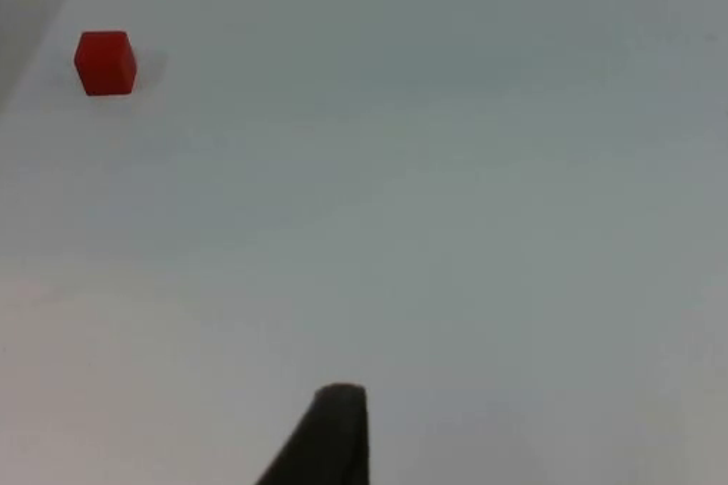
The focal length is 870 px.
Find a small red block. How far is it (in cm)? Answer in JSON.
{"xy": [106, 62], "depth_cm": 55.0}
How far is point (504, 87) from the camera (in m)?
0.574
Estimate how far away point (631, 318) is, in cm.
45.9
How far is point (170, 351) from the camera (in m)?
0.447
